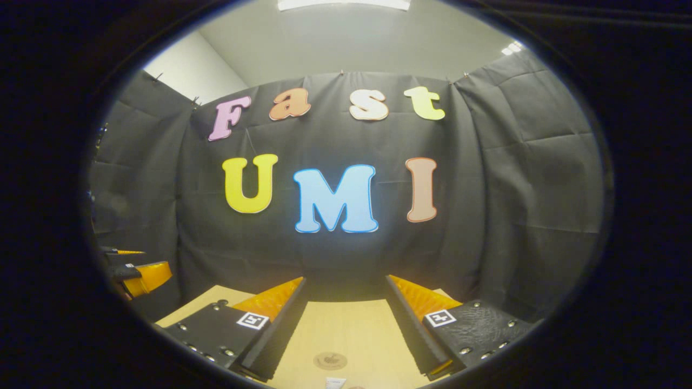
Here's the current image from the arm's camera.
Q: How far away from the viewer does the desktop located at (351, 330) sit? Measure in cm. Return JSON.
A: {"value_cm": 42.7}
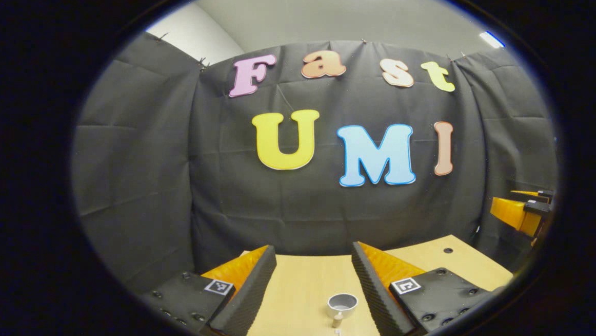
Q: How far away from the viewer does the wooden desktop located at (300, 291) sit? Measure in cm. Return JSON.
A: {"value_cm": 50.6}
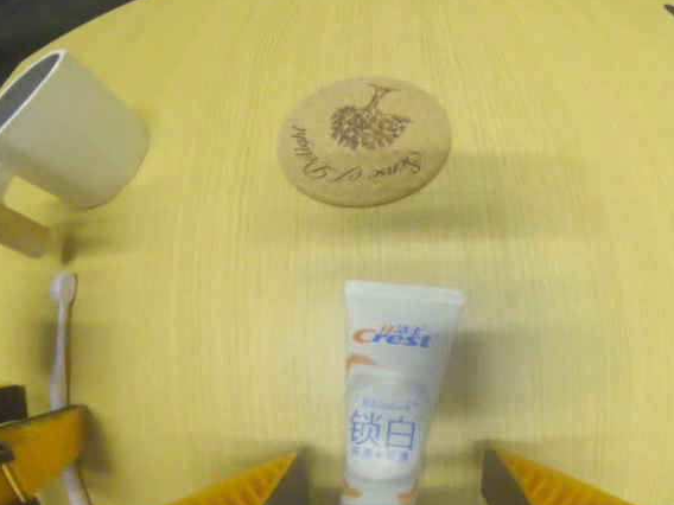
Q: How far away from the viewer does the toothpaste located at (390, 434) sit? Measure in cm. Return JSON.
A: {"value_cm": 11.7}
